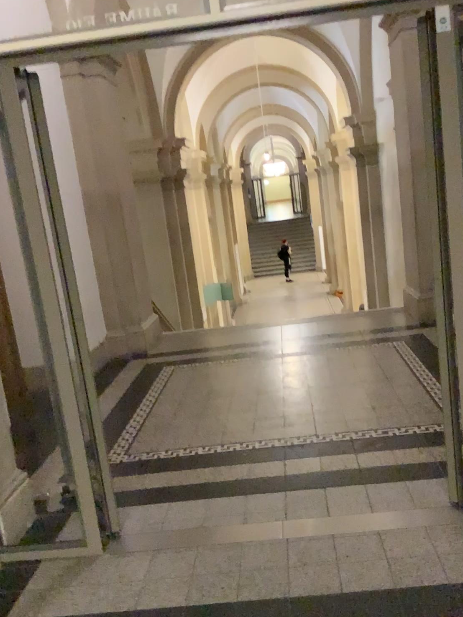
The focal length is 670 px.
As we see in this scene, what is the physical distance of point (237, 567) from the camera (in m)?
2.73

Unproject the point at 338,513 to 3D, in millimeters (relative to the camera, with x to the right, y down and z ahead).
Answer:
(496, 959, 3078)

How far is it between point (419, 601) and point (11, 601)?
1.61 m

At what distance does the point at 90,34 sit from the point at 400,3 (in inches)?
46.9

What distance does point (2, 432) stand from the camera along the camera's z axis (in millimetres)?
3293

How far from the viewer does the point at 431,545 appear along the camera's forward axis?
107 inches

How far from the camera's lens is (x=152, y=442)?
4235 millimetres

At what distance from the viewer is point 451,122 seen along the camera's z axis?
2.59 meters

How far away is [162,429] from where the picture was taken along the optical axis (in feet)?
14.6

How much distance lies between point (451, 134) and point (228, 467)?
216cm

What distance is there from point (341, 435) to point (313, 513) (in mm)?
950

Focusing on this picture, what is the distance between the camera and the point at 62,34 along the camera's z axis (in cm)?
264

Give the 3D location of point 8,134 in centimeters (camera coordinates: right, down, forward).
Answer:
(-90, -70, 272)

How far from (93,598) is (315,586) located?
0.88m

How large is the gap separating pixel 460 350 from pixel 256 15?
1.60 metres

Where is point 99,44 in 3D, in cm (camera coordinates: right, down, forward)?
(-51, -103, 263)

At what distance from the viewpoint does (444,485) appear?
313cm

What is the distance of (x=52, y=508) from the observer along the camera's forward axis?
11.4 feet
